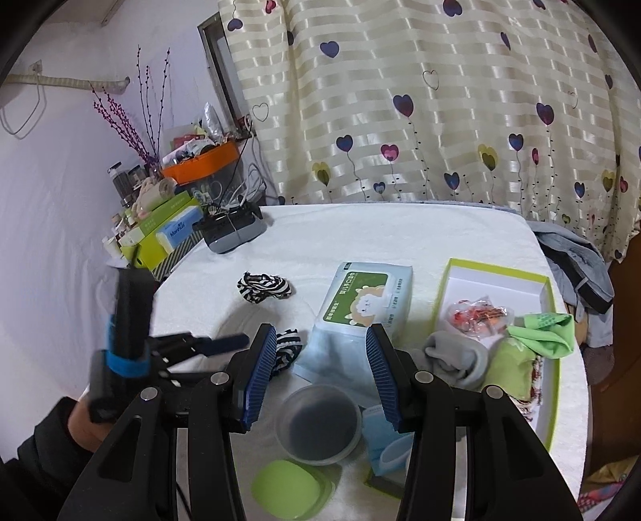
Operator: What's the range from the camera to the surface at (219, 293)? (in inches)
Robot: That's 16.6in.
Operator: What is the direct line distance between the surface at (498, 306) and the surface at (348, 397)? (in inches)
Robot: About 8.9in.
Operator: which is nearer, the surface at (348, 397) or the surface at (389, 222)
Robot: Closer: the surface at (348, 397)
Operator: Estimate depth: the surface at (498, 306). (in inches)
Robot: Looks like 9.9in.
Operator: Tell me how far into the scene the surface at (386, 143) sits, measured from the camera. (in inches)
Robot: Estimated at 23.2in.
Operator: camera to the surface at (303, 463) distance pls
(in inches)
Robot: The depth is 5.6in.
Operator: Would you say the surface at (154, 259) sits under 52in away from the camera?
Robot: yep
